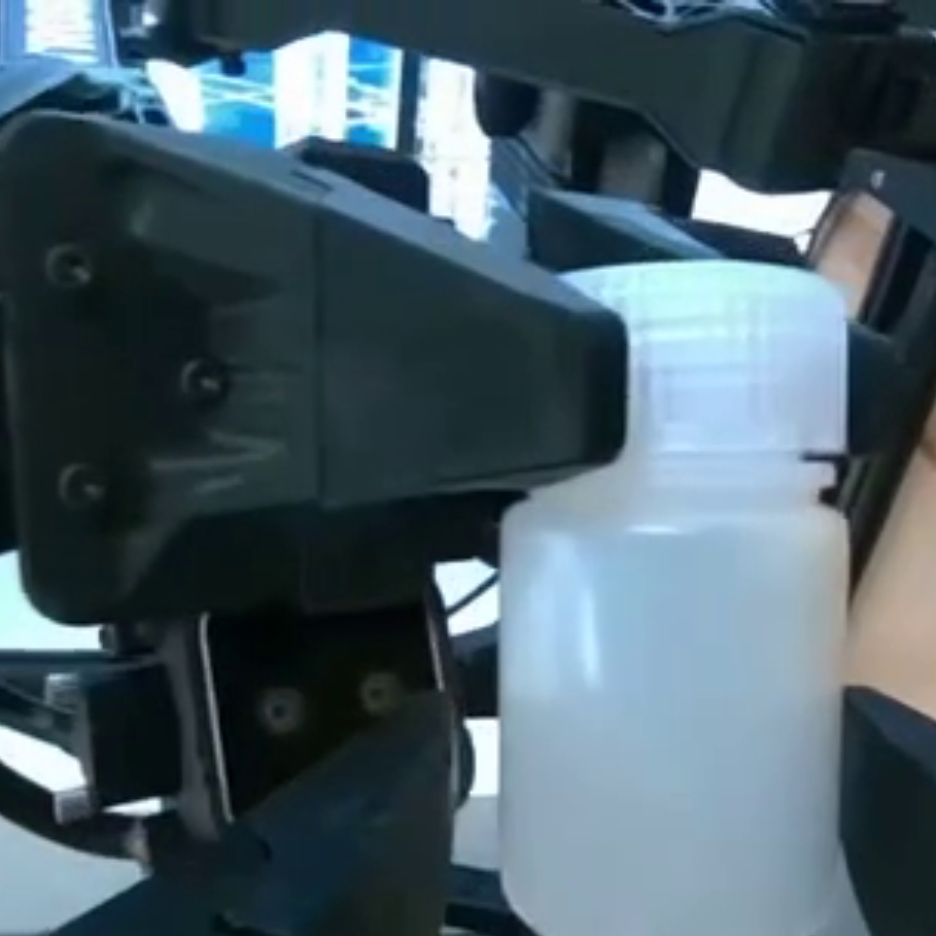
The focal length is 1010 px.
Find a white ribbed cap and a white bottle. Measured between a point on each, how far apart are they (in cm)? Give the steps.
White ribbed cap: at (733, 322), depth: about 10.0 cm
White bottle: at (671, 554), depth: about 10.1 cm
Offset across the image: about 2.4 cm
Depth offset = 10.1 - 10.0 = 0.1 cm
Total distance = sqrt(offset across the image^2 + depth offset^2) = sqrt(2.4^2 + 0.1^2) = 2.4 cm
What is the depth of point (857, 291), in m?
0.604
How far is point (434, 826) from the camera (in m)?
0.090
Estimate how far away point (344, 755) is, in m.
0.087
